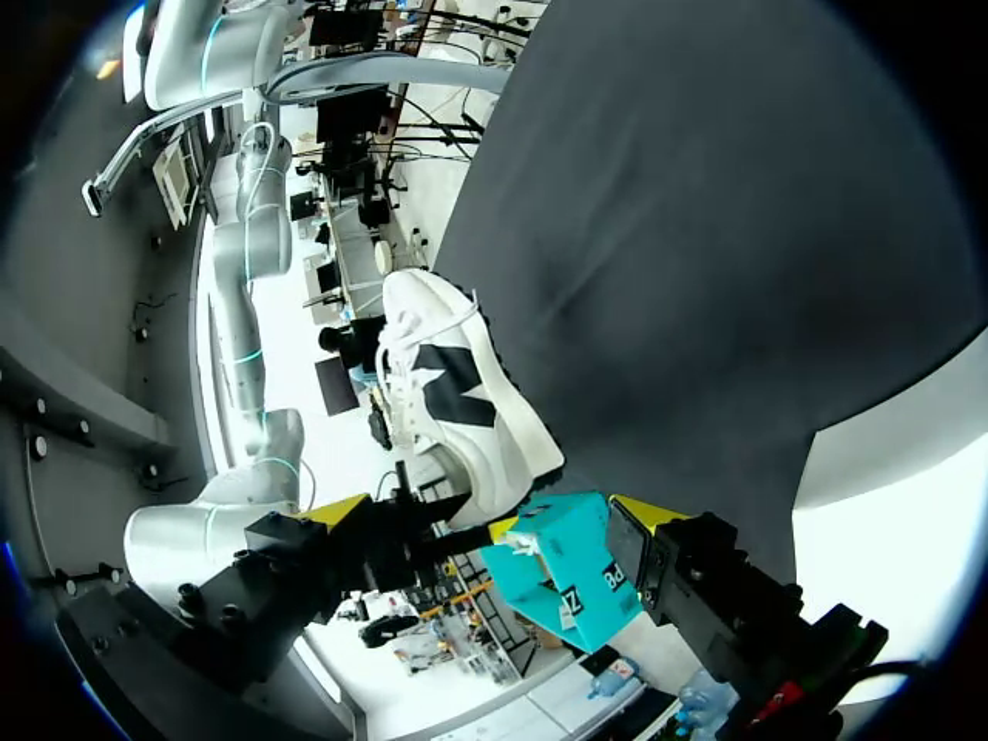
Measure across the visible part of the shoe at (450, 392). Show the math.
True span: about 12.1 cm
Edge pixels: (393, 425), (500, 364)
Span in pixels = sqrt((500 - 393)^2 + (425 - 364)^2) = 123 px
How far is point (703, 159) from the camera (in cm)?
22.6
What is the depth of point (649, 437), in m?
0.416
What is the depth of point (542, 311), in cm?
54.3
